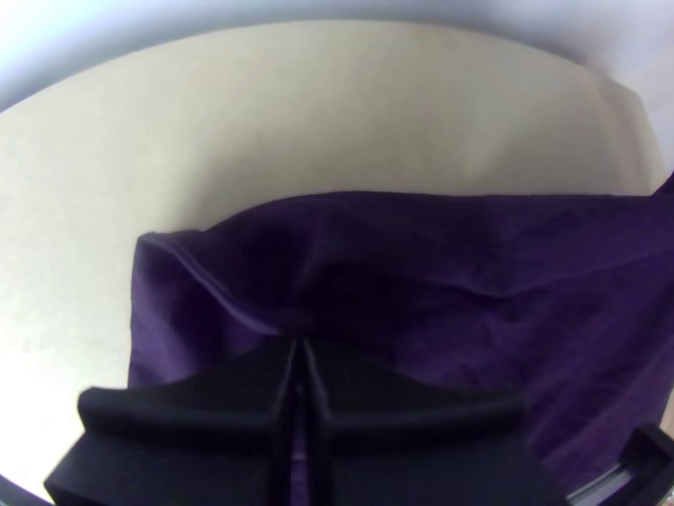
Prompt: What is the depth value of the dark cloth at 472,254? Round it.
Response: Approx. 0.17 m

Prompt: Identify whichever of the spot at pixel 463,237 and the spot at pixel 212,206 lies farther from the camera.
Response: The spot at pixel 463,237

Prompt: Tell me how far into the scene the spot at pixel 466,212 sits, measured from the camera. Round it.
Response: Approx. 0.17 m

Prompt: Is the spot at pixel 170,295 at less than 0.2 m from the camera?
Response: Yes

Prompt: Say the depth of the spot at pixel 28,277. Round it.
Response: Approx. 0.10 m

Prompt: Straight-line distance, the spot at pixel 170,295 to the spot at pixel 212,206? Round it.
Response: Approx. 0.04 m

